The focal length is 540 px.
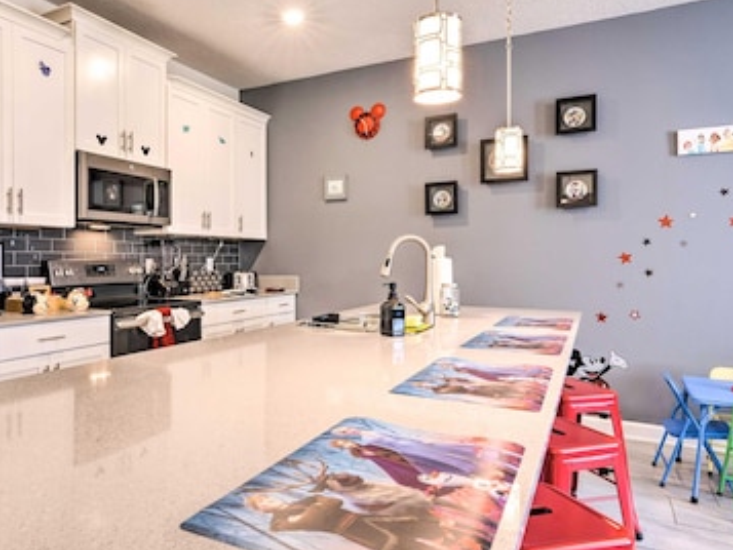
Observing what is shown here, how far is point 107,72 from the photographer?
300cm

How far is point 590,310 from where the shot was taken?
3827 mm

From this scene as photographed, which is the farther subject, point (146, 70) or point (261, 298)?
point (261, 298)

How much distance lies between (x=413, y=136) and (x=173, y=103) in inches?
72.2

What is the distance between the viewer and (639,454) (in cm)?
354

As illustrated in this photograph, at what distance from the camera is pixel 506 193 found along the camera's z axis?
399 centimetres

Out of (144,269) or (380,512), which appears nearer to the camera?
(380,512)

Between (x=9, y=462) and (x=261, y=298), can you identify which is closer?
(x=9, y=462)

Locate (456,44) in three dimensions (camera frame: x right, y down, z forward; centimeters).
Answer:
(27, -75, 177)

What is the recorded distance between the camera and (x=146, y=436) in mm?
870

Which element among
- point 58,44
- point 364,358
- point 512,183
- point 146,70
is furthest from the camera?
point 512,183

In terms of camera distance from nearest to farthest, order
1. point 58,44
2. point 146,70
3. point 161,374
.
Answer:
point 161,374 < point 58,44 < point 146,70

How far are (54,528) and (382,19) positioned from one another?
11.6 ft

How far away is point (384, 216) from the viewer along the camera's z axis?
435 cm

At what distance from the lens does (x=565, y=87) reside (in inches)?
151

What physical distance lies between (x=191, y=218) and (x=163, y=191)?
40 cm

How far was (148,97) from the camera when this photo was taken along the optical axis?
334 cm

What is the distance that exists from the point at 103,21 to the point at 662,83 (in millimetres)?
3447

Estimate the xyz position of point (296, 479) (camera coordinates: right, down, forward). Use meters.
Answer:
(-0.10, 0.28, 0.73)

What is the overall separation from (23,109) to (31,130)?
108mm

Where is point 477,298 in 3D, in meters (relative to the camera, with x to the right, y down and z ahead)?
(0.77, 0.17, 4.08)

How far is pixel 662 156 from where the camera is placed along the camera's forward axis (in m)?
3.66

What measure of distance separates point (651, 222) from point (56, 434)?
3.69 m
